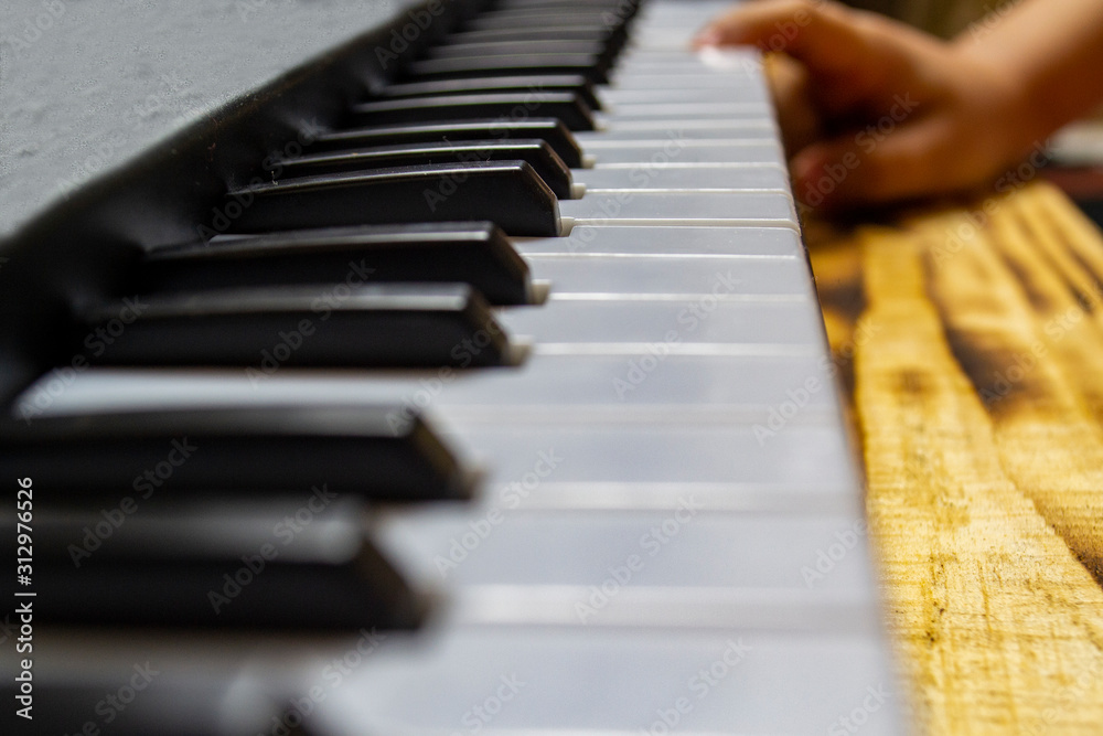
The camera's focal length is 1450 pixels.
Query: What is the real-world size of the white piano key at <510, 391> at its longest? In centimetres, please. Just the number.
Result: 13.2
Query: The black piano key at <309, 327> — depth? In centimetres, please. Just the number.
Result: 25.2
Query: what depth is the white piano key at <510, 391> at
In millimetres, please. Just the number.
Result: 244
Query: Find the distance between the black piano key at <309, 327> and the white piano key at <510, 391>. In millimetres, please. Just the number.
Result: 38
